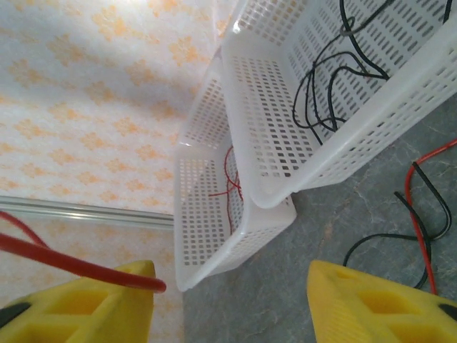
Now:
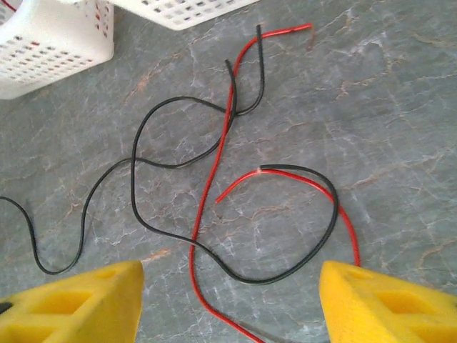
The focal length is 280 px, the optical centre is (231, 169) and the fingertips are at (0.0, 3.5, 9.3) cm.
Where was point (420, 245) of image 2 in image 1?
out of view
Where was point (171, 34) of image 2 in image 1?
[336, 184]
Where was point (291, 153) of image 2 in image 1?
out of view
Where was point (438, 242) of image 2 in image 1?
out of view
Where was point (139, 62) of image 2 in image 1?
[319, 214]
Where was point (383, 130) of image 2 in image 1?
out of view
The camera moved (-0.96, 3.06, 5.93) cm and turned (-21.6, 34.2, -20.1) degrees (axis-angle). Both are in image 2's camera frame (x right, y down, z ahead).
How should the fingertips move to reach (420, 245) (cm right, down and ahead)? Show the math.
Same point in image 1: out of view, so can't triangulate
Estimated depth: about 16.7 cm
Right of the camera: about 11.5 cm
Down from the camera: about 4.6 cm
Offset = (right, down, depth) - fingertips = (11.5, 4.6, 16.7) - (0.0, 3.5, 9.3) = (11.5, 1.1, 7.4) cm
Would the fingertips close on that exact spot? no
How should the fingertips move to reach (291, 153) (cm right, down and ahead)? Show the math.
Same point in image 1: out of view, so can't triangulate
Estimated depth: about 20.9 cm
Right of the camera = (x - centre x) * depth / focal length = (291 - 231) * 20.9 / 280 = 4.5 cm
Down from the camera = (y - centre y) * depth / focal length = (153 - 169) * 20.9 / 280 = -1.2 cm
Offset = (right, down, depth) - fingertips = (4.5, -1.2, 20.9) - (0.0, 3.5, 9.3) = (4.5, -4.7, 11.6) cm
Would the fingertips close on that exact spot? no
